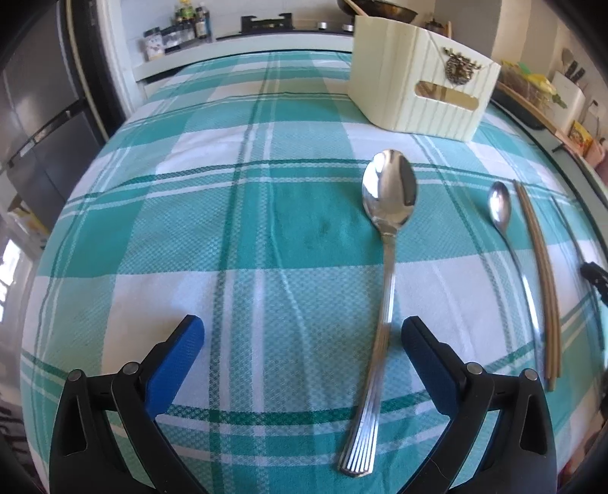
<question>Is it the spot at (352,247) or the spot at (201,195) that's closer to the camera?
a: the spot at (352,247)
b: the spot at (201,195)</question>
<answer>a: the spot at (352,247)</answer>
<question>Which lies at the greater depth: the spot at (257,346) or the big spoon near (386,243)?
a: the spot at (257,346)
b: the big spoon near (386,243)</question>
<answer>b: the big spoon near (386,243)</answer>
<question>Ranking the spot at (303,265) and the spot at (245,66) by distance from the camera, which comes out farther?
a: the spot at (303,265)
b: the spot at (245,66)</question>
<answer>b: the spot at (245,66)</answer>
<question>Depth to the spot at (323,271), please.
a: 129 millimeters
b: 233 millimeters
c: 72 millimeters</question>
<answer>a: 129 millimeters</answer>
